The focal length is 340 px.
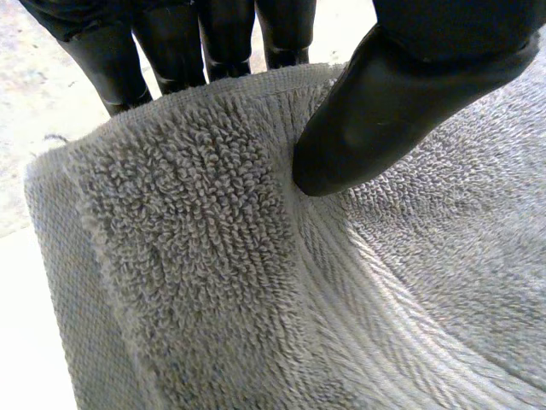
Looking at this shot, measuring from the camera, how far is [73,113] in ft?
1.486

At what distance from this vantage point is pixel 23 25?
0.405 metres

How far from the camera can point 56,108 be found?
441 mm

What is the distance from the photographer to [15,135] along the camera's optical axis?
1.393ft

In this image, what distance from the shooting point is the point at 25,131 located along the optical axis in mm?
429

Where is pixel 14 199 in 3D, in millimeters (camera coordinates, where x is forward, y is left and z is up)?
(440, 343, 11)

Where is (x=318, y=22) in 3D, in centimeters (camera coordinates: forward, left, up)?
(62.7, -8.4, 34.9)

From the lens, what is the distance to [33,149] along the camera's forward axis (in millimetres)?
438

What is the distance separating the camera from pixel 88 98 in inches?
18.03

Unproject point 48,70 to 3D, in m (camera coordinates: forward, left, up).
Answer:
(0.427, 0.291, 0.177)

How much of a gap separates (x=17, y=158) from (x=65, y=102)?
3.75 inches

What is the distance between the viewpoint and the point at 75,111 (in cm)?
45.4

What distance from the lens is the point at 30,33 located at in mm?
410
